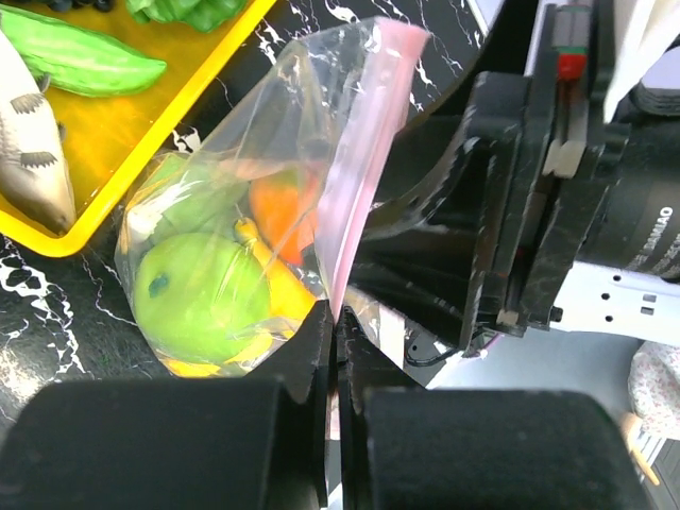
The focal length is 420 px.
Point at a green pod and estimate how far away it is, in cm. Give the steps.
Position in the image: (86, 63)
Edge pixels: (67, 89), (85, 28)
Size in pixels = √((85 − 67)² + (89 − 28)²) = 64 px
Actual size ≈ 4.5 cm
Depth = focal length × actual size / size in pixels = 420 × 4.5 / 64 = 29.5 cm
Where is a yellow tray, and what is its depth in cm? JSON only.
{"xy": [114, 133], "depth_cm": 33.7}
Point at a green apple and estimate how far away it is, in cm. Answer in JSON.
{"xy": [187, 318], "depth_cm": 22.3}
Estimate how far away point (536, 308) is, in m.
0.141
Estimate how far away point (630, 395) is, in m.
0.666
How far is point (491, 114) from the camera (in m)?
0.088
